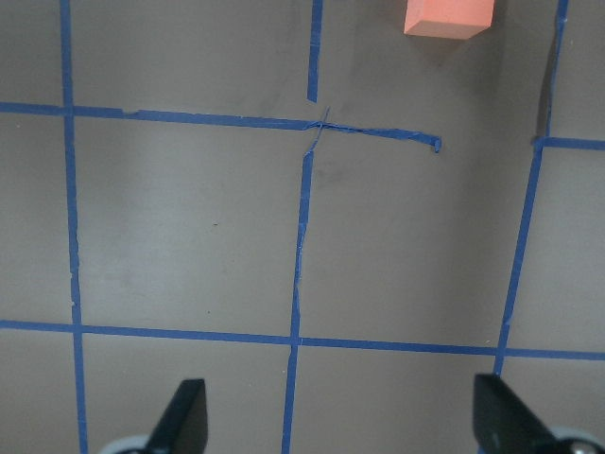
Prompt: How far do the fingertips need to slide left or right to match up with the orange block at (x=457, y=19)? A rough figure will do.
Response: Best guess: 12 cm to the right.

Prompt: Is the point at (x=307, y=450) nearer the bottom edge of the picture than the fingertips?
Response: Yes.

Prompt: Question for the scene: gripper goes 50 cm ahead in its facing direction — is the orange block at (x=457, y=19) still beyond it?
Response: no

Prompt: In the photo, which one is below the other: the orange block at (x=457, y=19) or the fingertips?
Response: In the photo, the fingertips are below the orange block at (x=457, y=19).

